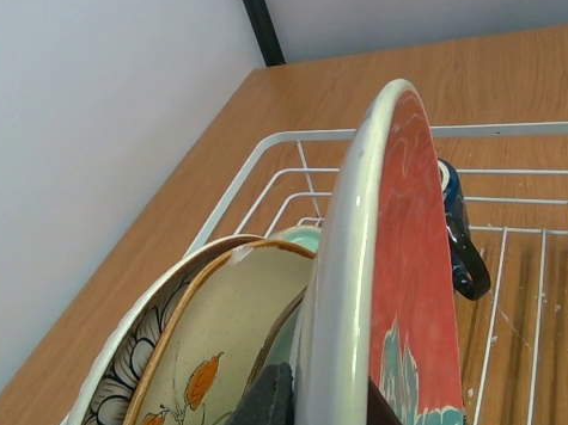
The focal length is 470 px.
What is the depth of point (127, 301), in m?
0.516
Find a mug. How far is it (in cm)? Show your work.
Location: (471, 282)
Opposite edges: (448, 162), (475, 299)
Size in pixels = sqrt((475 - 448)**2 + (299 - 162)**2) = 140 px
True size ~ 10.3 cm
Distance from the camera = focal length * true size / size in pixels = 470 * 10.3 / 140 = 34.6 cm
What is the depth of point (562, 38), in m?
0.649
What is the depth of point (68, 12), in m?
0.542
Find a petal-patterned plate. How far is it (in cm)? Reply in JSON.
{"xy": [97, 414], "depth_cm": 17.3}
